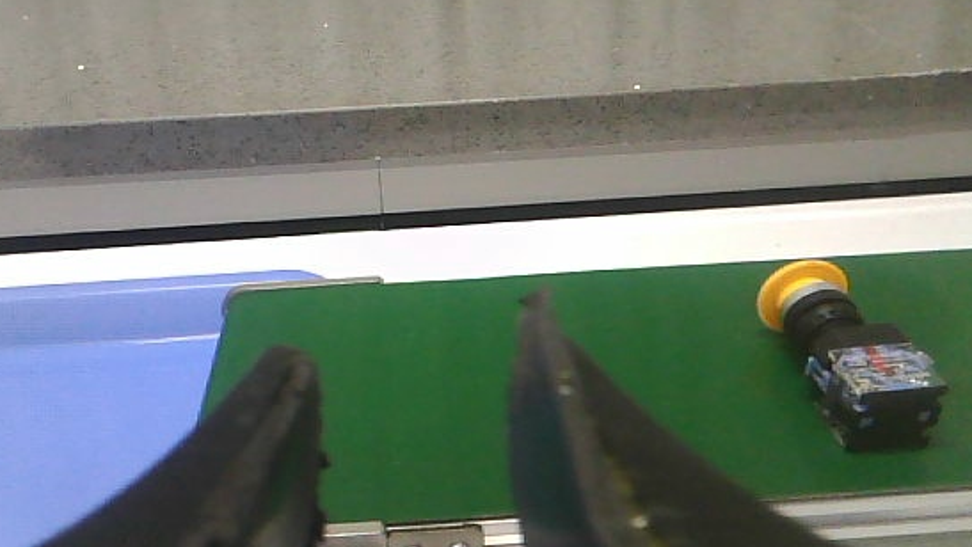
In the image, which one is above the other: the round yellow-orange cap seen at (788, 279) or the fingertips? In the image, the round yellow-orange cap seen at (788, 279) is above the fingertips.
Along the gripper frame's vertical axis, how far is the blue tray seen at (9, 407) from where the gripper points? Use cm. Go 19.3 cm down.
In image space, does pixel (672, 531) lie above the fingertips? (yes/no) No.
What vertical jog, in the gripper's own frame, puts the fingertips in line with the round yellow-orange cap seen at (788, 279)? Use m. The gripper should go 0.100 m down.
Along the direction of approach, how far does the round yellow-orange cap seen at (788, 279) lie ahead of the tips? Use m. About 0.258 m.
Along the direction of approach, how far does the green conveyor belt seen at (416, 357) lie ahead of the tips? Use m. About 0.239 m.
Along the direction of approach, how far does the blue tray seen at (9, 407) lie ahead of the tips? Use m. About 0.301 m.
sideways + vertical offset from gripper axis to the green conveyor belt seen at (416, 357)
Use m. It's 0.004 m right and 0.129 m down.
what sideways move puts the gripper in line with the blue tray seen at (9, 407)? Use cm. 20.8 cm left, more or less.
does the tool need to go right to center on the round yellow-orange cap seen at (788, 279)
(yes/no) Yes.
